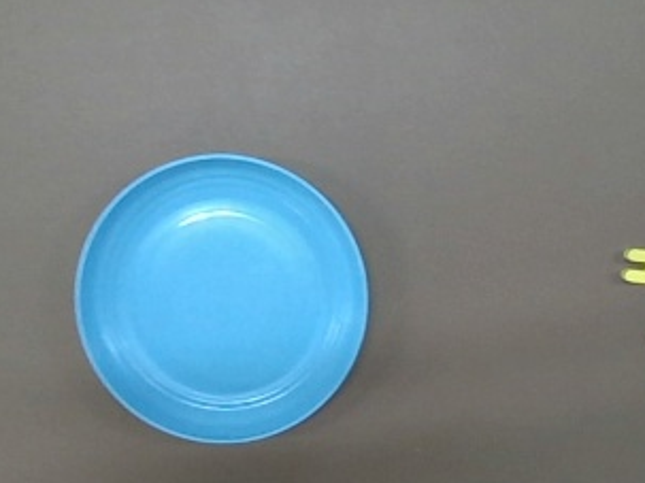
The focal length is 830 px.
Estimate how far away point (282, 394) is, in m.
0.57
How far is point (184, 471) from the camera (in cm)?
59.2
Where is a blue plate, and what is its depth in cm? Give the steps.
Position in the image: (218, 284)
Edges: (75, 298), (367, 298)
Size in the image = 367 - 75 = 292 px
Physical size: about 19.7 cm
Depth = focal length * physical size / size in the image = 830 * 19.7 / 292 = 56.0 cm
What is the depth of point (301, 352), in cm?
57.3
